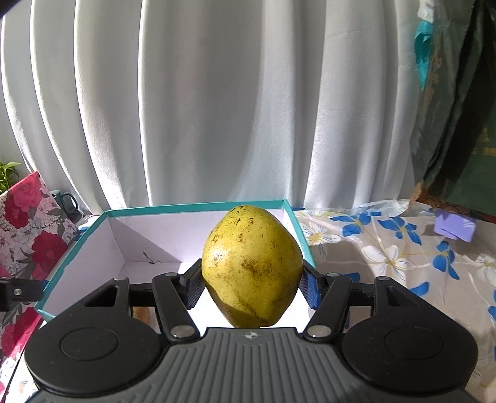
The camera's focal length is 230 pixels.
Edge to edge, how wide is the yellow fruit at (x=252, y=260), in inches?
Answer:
About 2.2 inches
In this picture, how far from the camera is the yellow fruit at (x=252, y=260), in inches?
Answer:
About 4.1 inches
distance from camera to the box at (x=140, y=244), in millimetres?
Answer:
About 349 millimetres
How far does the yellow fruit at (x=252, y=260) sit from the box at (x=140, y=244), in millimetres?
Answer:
About 307 millimetres
